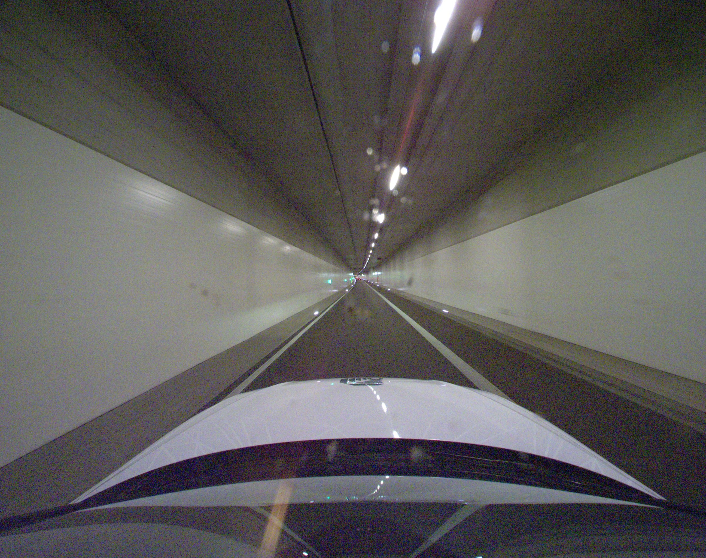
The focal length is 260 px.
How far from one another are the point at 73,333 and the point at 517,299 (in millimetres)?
9049

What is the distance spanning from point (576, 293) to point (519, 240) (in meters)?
2.36

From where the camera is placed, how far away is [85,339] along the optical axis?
2.86 meters

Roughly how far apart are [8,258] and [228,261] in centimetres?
366

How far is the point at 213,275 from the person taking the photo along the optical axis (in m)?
5.38

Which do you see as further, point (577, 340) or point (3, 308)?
point (577, 340)

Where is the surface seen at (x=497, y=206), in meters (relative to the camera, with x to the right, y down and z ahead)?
(4.55, -2.26, 8.59)

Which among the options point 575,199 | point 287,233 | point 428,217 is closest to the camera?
point 575,199

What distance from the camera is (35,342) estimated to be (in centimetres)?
243

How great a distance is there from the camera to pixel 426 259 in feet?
59.5

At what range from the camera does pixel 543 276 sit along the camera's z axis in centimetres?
655

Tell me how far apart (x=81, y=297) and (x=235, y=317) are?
345 cm

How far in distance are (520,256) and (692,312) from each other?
405cm

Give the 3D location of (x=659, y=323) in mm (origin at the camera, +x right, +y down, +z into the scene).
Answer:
(4575, 686, 4010)

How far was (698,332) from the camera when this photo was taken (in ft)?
11.6

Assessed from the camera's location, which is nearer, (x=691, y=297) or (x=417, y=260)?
(x=691, y=297)

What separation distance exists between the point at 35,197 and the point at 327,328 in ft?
21.6

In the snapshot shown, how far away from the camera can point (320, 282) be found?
61.4 feet

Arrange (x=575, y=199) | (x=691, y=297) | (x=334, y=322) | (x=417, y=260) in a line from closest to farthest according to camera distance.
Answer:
(x=691, y=297)
(x=575, y=199)
(x=334, y=322)
(x=417, y=260)

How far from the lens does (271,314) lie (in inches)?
339

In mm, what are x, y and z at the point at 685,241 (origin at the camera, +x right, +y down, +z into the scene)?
(4518, -491, 3641)

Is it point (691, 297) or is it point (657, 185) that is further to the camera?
point (657, 185)

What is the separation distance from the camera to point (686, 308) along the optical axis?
3664 millimetres
